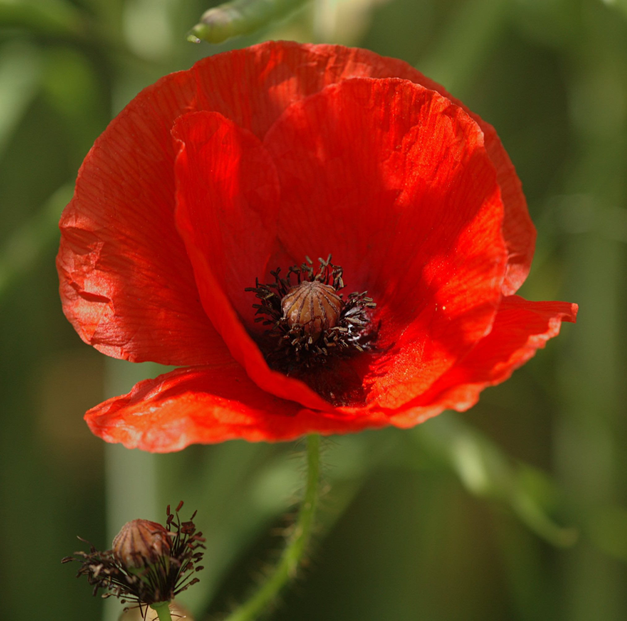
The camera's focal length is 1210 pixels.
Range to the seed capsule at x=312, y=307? Estimated at 17.8 centimetres.
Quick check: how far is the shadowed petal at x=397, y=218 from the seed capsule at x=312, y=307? They're about 1.8 centimetres apart.
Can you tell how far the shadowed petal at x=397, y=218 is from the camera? 17.7 centimetres from the camera.
